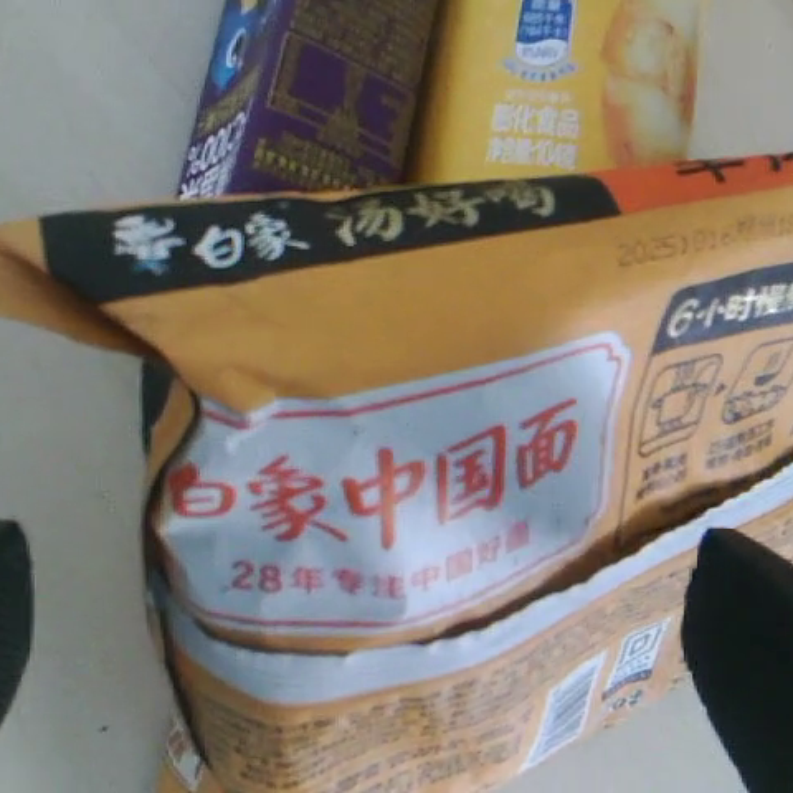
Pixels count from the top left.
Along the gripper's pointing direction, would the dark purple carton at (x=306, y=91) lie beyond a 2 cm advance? yes
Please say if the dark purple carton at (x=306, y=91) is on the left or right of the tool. left
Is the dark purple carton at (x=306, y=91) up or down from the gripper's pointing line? up
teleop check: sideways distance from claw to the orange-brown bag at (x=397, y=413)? right by 0.3 cm
